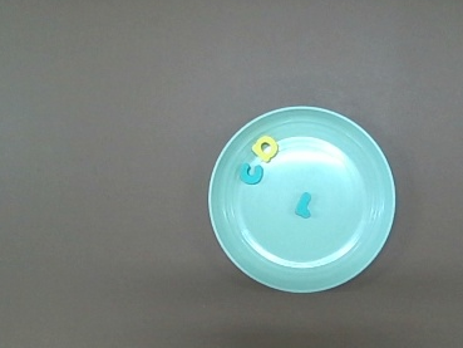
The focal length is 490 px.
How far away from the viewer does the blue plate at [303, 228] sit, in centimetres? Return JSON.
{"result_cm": 53.7}

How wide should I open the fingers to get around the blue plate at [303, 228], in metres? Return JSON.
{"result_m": 0.198}

